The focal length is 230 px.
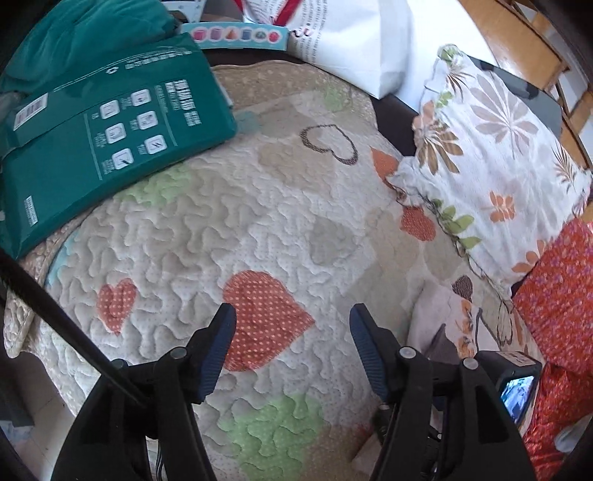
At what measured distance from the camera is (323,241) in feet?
0.845

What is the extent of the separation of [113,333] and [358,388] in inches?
9.08

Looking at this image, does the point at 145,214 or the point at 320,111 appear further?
the point at 320,111

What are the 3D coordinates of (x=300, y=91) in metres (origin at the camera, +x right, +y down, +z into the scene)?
(0.015, -0.312, 0.375)

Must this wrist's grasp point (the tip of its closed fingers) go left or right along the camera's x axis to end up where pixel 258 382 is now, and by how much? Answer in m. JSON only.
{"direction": "left", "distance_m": 0.028}

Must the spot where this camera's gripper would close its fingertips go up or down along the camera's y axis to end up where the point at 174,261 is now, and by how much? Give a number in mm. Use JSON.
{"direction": "up", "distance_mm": 23}

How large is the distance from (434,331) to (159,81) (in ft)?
1.584

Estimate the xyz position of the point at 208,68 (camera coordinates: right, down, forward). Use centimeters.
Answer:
(-11.2, -23.9, 21.7)

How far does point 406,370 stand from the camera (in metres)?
0.064

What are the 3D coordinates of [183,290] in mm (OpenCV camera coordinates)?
(-93, 36, 175)

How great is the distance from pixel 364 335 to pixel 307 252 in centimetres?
15.5

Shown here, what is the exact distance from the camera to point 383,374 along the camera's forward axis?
66 mm

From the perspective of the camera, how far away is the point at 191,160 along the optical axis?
0.234m

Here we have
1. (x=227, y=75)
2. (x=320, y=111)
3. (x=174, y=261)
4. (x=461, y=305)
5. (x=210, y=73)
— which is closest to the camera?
(x=174, y=261)

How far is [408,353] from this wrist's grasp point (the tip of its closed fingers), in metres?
0.074

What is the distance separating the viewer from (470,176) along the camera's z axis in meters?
0.313

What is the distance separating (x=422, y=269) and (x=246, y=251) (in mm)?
259

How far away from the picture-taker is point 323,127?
374 millimetres

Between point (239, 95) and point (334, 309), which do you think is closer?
point (334, 309)

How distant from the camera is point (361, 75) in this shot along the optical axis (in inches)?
15.08

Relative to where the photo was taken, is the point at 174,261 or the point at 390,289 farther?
the point at 390,289

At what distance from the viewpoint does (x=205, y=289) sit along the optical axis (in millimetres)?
184

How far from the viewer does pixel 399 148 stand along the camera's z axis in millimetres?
459

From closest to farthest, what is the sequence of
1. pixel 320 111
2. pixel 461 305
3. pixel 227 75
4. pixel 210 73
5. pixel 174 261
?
1. pixel 174 261
2. pixel 210 73
3. pixel 227 75
4. pixel 461 305
5. pixel 320 111

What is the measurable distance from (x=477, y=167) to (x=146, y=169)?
20.51 inches

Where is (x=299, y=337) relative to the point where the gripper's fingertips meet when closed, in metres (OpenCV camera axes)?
(0.006, 0.046, 0.063)

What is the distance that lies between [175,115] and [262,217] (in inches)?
6.26
